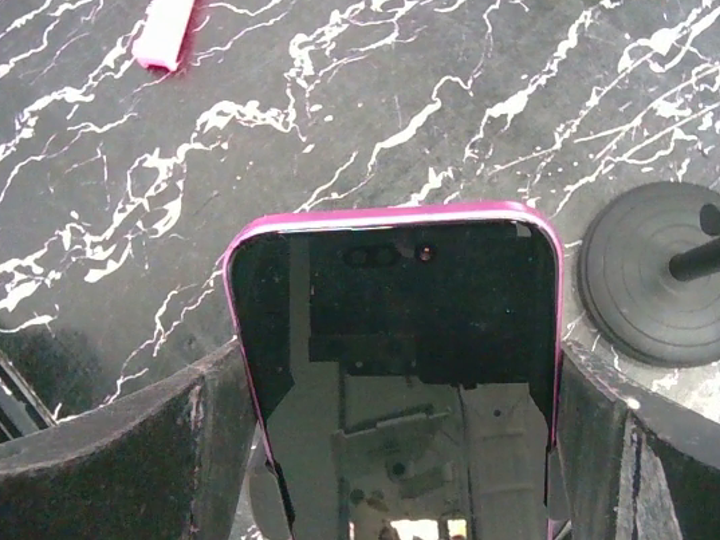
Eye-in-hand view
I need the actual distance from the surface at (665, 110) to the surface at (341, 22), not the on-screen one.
Straight line: 224 mm.
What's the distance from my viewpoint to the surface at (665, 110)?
350 mm.
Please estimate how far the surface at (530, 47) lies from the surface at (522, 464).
About 316 mm.
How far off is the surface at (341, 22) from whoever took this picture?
Looks like 404 mm.
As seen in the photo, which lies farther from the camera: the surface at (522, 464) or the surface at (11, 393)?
The surface at (11, 393) is deeper.
